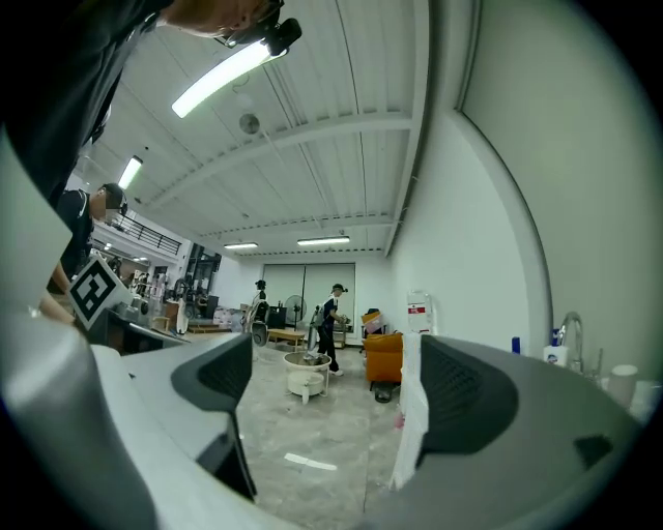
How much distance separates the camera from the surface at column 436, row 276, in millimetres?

approx. 1374 mm

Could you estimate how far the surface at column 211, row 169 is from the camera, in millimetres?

approx. 1589 mm

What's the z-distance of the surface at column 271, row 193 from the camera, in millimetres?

approx. 2392 mm

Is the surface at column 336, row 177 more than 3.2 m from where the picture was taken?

nope

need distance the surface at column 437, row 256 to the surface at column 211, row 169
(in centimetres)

approx. 290.0 cm

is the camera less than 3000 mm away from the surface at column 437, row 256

yep

